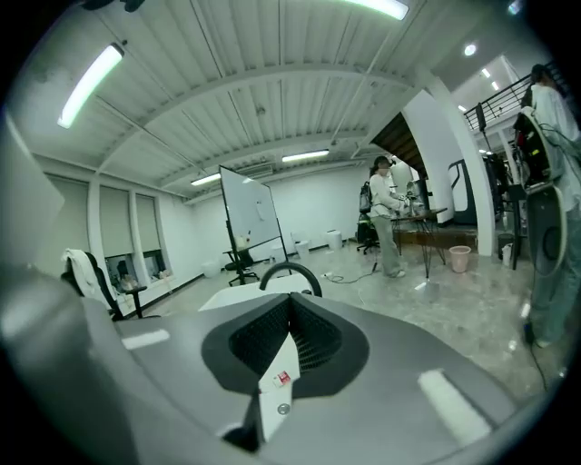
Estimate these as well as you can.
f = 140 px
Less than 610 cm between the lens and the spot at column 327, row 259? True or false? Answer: True.
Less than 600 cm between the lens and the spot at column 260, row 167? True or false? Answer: True.
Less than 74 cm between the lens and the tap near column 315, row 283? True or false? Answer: True.
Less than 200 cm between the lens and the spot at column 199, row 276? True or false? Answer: False.
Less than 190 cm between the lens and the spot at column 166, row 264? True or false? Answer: False.
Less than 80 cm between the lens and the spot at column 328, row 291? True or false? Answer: False.
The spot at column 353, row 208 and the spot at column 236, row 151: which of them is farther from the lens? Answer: The spot at column 353, row 208.
